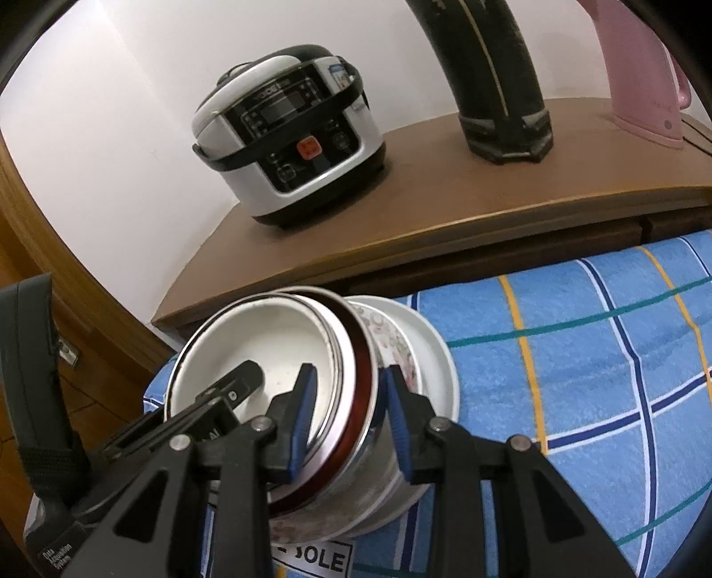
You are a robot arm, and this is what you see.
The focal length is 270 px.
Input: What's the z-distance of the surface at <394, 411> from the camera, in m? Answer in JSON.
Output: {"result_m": 0.094}
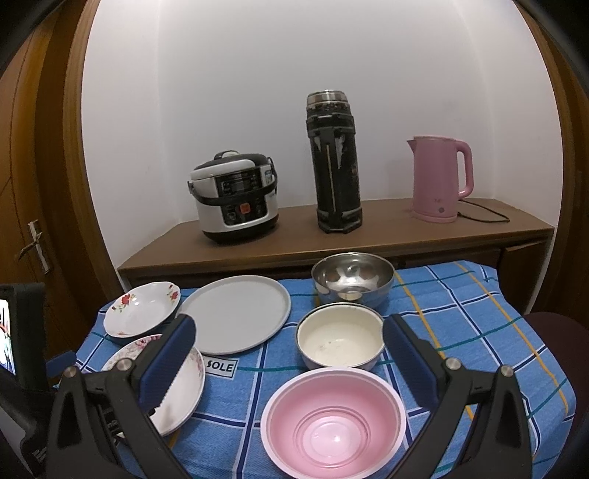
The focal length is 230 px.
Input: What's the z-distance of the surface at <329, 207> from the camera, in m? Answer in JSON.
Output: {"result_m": 0.488}
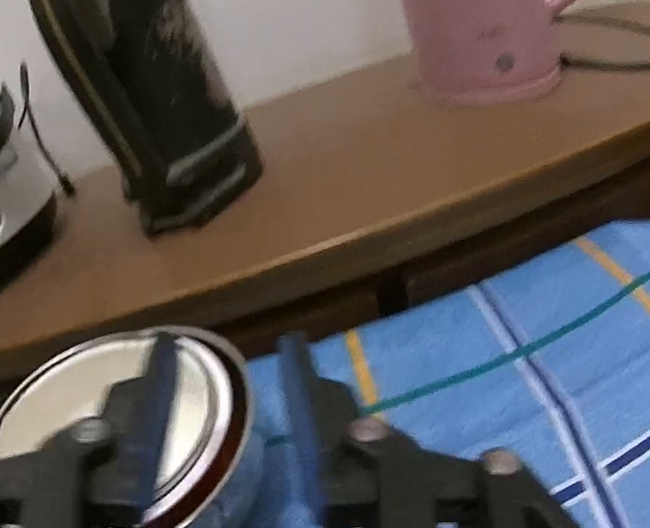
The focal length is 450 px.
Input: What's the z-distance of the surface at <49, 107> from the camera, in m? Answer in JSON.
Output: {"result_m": 0.521}
